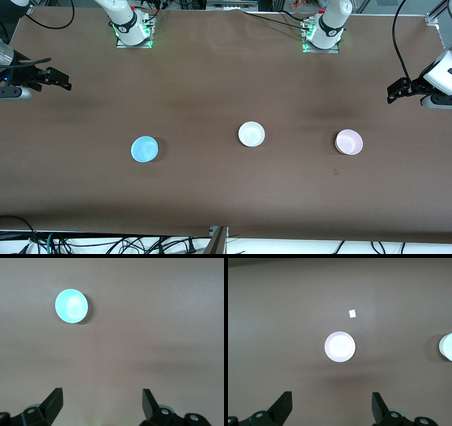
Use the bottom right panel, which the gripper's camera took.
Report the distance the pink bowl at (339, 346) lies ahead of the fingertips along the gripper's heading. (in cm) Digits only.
40.7
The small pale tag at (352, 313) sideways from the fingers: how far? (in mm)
right: 56
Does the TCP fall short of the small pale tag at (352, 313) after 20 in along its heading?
No.
